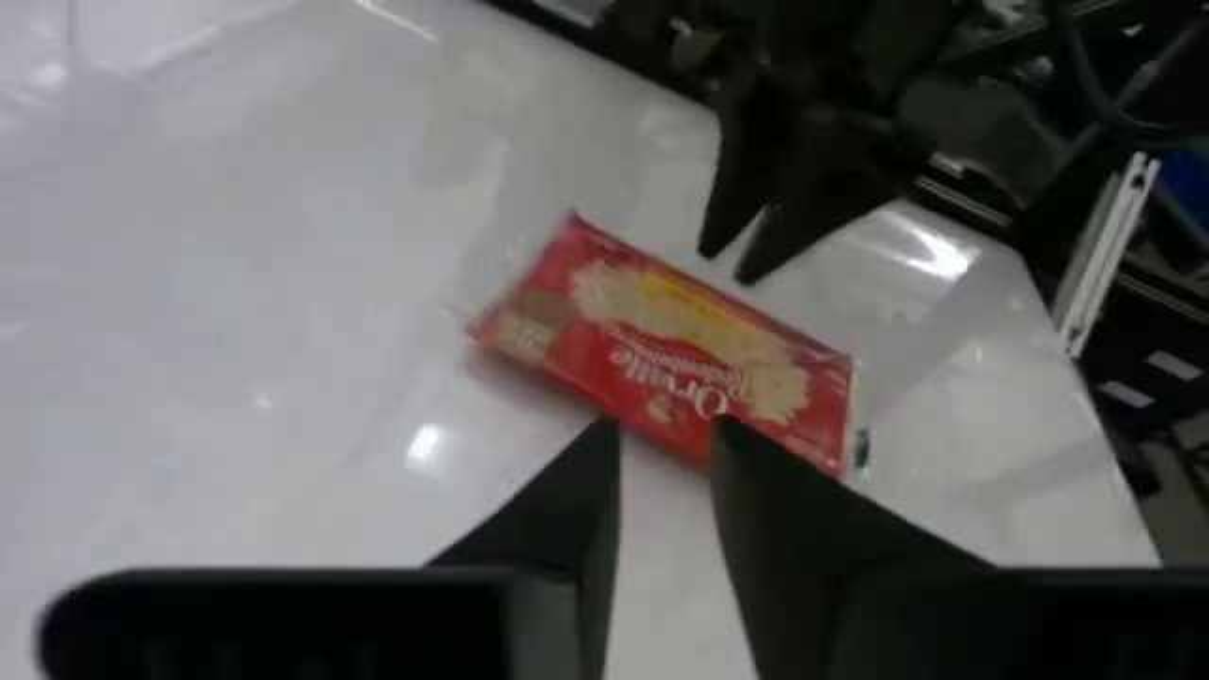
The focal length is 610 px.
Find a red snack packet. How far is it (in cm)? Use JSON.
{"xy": [639, 339], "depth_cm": 25.6}
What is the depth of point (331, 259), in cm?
24.7
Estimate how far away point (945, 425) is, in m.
0.316
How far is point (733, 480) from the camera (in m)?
0.087
